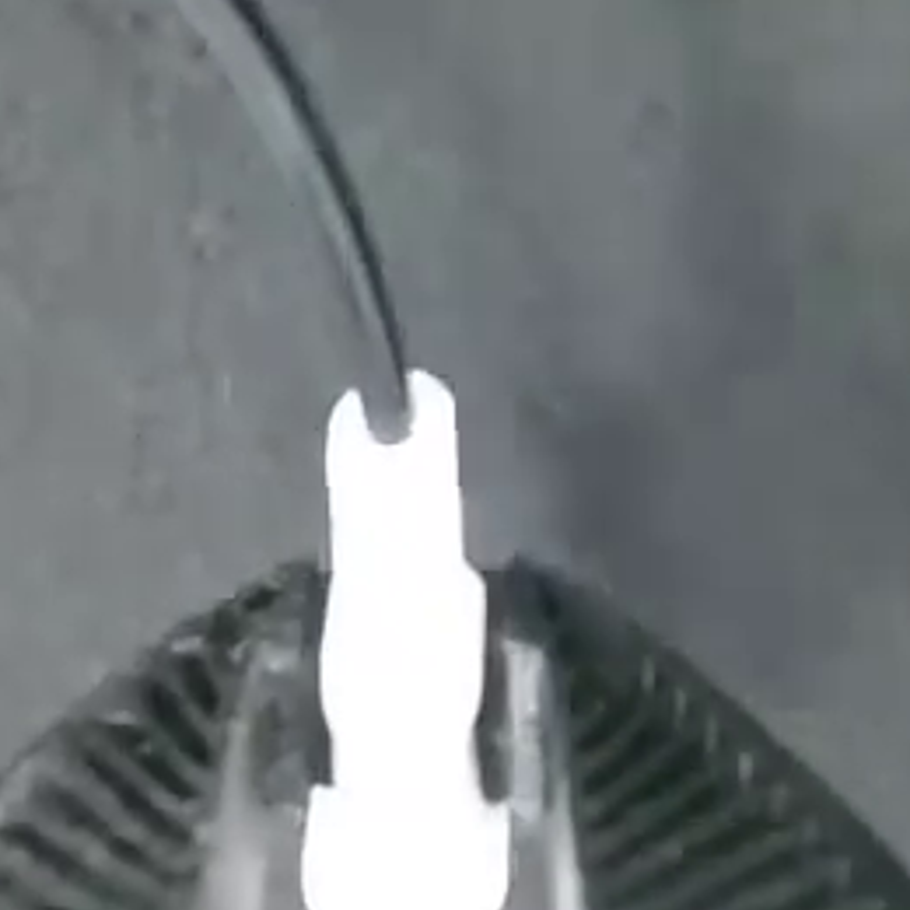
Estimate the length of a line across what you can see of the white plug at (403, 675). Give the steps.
Physical span ~ 1.2 cm
Edges: (320, 675), (481, 675)
Apparent span = 481 - 320 = 161 px
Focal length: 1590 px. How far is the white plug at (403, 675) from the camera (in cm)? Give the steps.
Depth = focal length * physical span / apparent span = 1590 * 1.2 / 161 = 11.9 cm
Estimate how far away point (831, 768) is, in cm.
15.2
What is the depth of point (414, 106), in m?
0.114
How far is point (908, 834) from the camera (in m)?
0.155
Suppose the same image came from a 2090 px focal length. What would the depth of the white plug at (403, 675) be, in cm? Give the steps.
Depth = focal length * physical span / apparent span = 2090 * 1.2 / 161 = 15.6 cm
